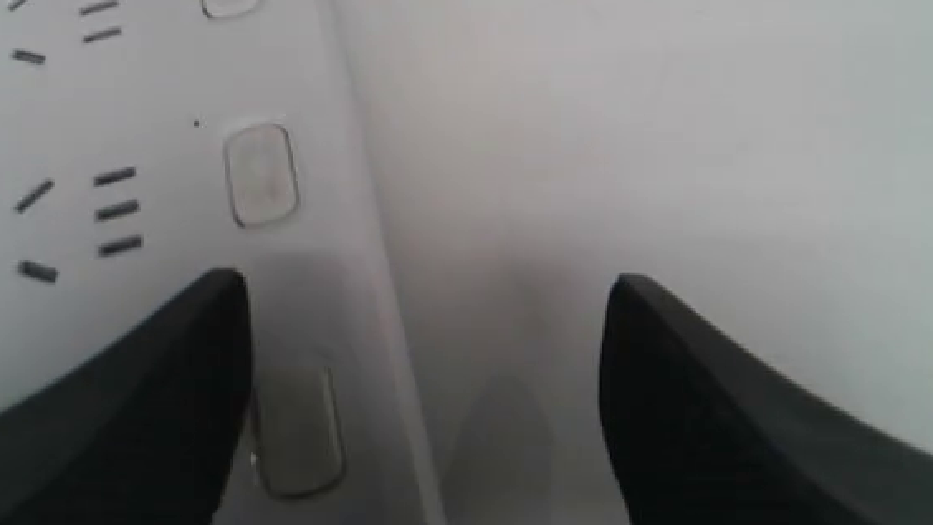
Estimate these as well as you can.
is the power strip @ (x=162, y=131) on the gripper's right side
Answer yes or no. No
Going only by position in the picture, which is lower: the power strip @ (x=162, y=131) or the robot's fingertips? In the picture, the robot's fingertips appear lower than the power strip @ (x=162, y=131).
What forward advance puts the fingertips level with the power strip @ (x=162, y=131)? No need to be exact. About 0.04 meters, forward only.
